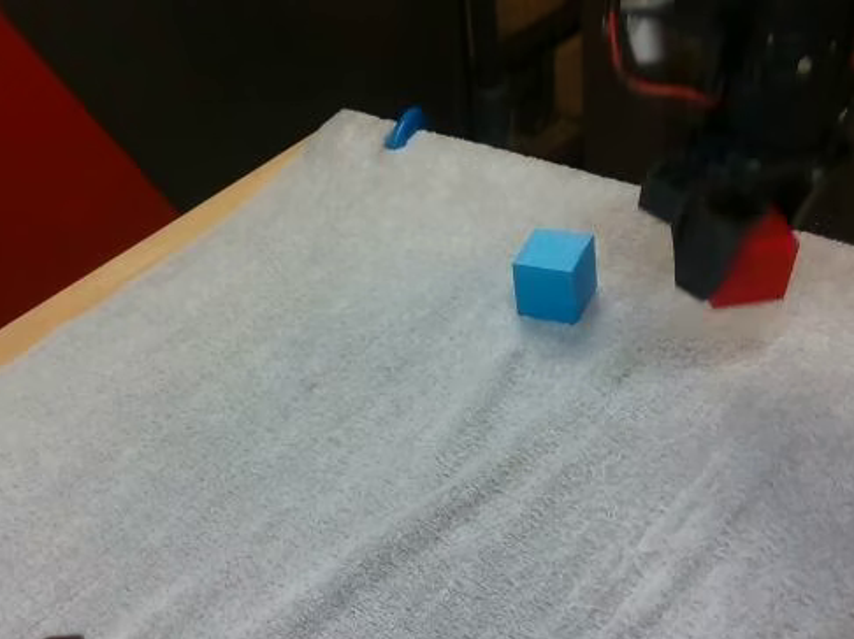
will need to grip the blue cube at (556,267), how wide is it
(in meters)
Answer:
0.048 m
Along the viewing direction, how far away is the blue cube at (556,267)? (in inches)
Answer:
24.0 in
